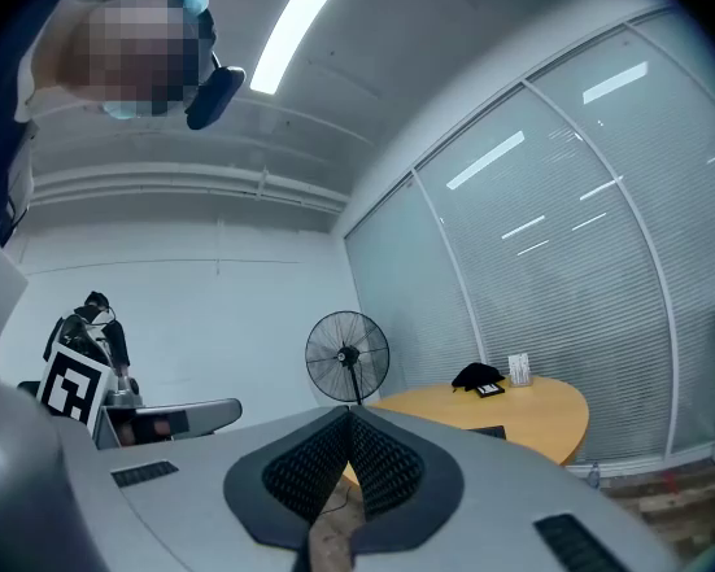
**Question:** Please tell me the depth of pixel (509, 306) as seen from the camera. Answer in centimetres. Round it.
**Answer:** 68cm

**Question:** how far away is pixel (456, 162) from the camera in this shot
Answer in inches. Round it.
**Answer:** 33in

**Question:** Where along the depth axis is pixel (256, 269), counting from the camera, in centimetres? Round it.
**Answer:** 144cm

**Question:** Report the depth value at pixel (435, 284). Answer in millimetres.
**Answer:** 970mm

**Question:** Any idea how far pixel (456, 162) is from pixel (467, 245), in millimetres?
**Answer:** 432mm

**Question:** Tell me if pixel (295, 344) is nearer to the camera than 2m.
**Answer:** yes

